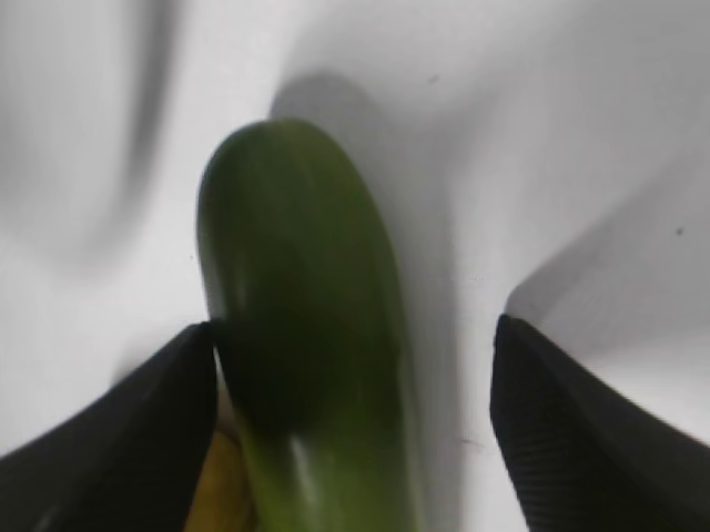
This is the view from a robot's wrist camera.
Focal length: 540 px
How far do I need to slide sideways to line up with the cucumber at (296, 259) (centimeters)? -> Something like 1.0 cm to the left.
